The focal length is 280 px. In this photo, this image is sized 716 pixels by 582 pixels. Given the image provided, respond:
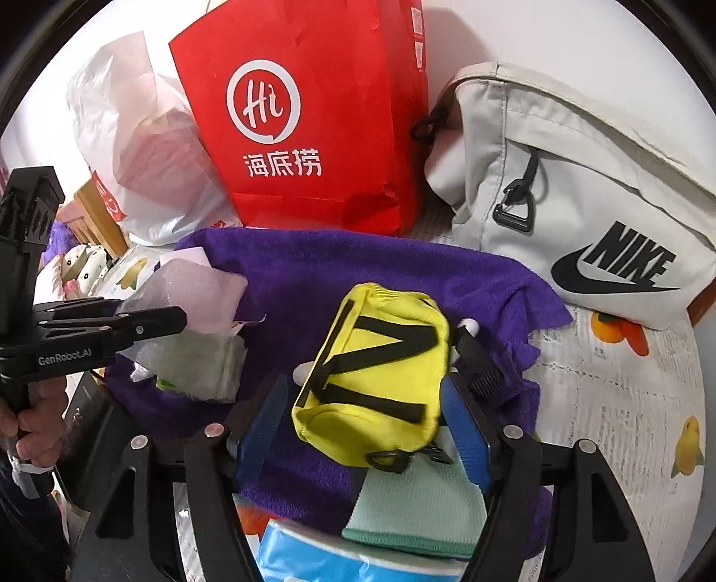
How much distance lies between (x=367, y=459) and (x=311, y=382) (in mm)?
50

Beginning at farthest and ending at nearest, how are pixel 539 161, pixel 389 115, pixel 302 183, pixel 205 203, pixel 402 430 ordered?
pixel 205 203 > pixel 302 183 > pixel 389 115 > pixel 539 161 > pixel 402 430

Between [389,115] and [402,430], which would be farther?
[389,115]

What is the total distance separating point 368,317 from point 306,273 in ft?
0.359

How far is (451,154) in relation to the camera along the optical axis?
0.202m

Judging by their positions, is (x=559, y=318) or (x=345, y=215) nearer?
(x=559, y=318)

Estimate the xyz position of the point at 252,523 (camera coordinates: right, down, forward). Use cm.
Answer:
(-7.5, 14.7, 13.0)

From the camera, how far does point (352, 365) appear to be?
0.144 m

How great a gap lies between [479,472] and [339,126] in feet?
0.744

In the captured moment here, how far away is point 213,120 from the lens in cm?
20.5

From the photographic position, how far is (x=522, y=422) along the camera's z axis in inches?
5.00

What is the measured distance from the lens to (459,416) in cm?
8.9

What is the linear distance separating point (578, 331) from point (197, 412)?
0.324 m

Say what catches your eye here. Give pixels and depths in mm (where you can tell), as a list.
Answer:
- mint green cloth [415,511]: 98 mm
- grey Nike bag [581,201]: 138 mm
- blue packet [313,555]
- white mesh pouch [201,295]
- purple towel [358,268]: 240 mm
- red paper bag [304,120]: 184 mm

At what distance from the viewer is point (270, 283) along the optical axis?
0.252m

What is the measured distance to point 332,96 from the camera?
0.530 feet

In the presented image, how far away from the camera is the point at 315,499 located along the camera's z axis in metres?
0.135

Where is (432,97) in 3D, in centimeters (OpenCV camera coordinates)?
(7.2, -21.7, 22.3)
